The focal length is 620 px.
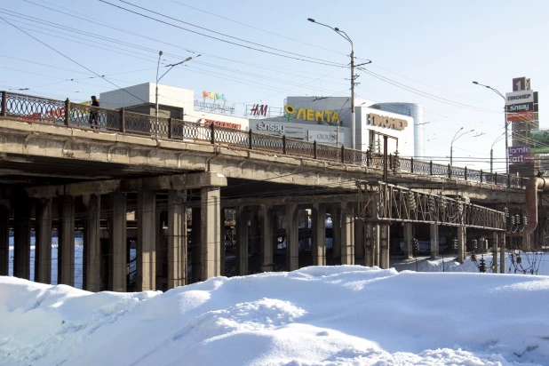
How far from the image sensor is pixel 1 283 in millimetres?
16766

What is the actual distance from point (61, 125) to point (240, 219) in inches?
1038

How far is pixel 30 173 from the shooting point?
26594mm

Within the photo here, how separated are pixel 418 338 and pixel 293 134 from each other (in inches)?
2738

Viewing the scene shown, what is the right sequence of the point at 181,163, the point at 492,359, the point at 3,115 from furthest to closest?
the point at 181,163 → the point at 3,115 → the point at 492,359

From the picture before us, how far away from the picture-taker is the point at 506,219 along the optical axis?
139 feet

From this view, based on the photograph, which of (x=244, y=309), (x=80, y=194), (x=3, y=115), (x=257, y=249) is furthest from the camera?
(x=257, y=249)

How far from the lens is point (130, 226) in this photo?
173 feet

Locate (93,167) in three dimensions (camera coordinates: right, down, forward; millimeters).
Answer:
(-7002, -602, 24016)

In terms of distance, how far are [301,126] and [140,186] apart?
170 feet

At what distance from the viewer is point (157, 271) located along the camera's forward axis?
4406cm

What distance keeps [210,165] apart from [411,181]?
16074mm

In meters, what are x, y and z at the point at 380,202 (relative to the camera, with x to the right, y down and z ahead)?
(4.39, 0.83, 25.66)

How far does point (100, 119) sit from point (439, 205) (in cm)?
1803

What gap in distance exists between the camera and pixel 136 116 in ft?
75.7

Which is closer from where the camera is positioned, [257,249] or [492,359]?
[492,359]

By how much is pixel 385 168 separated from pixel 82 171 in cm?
1276

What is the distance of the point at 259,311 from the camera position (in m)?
9.44

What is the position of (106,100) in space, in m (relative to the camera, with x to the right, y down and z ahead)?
(-16.98, -8.29, 62.53)

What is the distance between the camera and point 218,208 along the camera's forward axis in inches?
1010

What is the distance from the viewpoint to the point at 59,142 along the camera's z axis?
2066 cm

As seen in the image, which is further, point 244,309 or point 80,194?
point 80,194
